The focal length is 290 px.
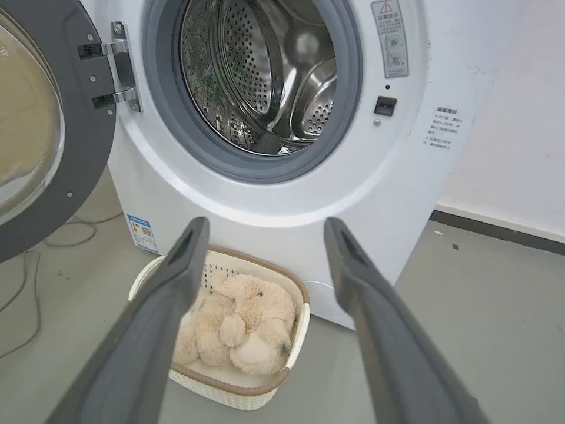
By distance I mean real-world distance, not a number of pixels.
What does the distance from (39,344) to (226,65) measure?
801 millimetres

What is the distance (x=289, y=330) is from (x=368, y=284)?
443 mm

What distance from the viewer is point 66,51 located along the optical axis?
367mm

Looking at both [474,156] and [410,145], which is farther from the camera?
[474,156]

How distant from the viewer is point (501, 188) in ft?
2.734

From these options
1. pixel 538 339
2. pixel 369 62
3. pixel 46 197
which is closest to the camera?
pixel 369 62

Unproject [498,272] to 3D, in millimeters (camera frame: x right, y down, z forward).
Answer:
(593, 167, 827)

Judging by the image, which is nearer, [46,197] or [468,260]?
[46,197]

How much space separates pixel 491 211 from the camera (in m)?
0.880

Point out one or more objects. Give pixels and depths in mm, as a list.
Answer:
- white wall [551, 118]: 704 mm
- door [80, 148]: 430 mm

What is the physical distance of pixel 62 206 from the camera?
1.439 ft

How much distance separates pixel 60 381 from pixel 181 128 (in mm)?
521

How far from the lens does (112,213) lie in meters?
0.897

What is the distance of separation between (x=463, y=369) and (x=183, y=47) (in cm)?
80.9

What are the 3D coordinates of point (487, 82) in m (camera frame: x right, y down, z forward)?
(0.208, -0.132, 0.303)

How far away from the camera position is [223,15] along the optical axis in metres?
0.714

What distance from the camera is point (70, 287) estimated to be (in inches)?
26.23

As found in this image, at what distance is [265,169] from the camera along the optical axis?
486mm
